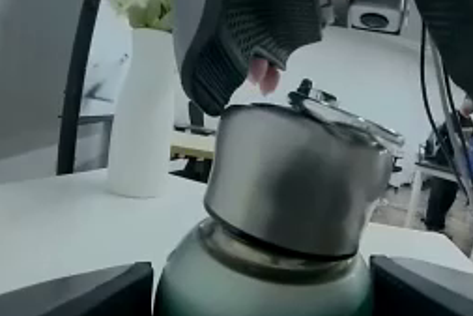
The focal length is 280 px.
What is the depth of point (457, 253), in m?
0.331
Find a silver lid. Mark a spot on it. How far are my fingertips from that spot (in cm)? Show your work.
Where the fingertips would meet: at (279, 248), depth: about 11.0 cm
Silver lid: at (298, 176), depth: about 7.5 cm
Forward = object depth - fingertip depth = 7.5 - 11.0 = -3.5 cm
Right of the fingertips: about 0.2 cm
Down from the fingertips: about -3.8 cm
Straight-line distance = sqrt(forward^2 + right^2 + down^2) = sqrt((-3.5)^2 + 0.2^2 + (-3.8)^2) = 5.2 cm
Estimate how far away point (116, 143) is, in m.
0.385
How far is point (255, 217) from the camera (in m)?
0.078
